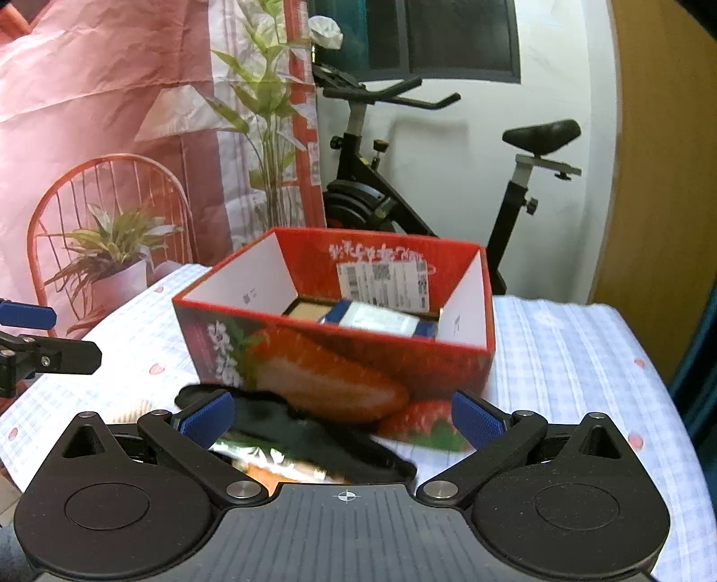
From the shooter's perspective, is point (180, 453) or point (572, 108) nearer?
point (180, 453)

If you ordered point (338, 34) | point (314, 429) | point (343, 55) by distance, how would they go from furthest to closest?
point (343, 55) > point (338, 34) > point (314, 429)

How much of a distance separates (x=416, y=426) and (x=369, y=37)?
1.650 m

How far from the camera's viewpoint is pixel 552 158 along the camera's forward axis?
89.7cm

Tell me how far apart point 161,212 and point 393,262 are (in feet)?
1.751

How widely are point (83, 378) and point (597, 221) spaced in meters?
1.244

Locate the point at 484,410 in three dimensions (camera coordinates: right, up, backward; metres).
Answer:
(0.049, -0.034, -0.105)

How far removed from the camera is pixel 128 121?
1.626 feet

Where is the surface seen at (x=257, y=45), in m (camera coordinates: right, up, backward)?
(-0.227, 0.722, -0.667)

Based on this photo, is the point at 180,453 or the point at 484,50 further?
the point at 484,50

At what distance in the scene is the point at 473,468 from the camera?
0.063 meters

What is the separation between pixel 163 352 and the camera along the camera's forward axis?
438 mm

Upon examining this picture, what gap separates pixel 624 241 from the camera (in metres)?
0.466

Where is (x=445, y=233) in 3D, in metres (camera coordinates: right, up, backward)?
(0.412, 0.319, -1.275)

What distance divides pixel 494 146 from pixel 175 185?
3.436 ft

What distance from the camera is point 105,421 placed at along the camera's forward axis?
1.045 feet

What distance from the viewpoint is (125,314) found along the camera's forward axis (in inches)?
20.89

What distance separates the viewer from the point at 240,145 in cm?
76.4

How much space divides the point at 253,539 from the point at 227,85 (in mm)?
902

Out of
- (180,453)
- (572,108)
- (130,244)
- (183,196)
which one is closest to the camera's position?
(180,453)

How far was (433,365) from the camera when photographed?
0.237 meters

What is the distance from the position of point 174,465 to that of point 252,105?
0.916 metres

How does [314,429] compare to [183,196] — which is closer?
[314,429]
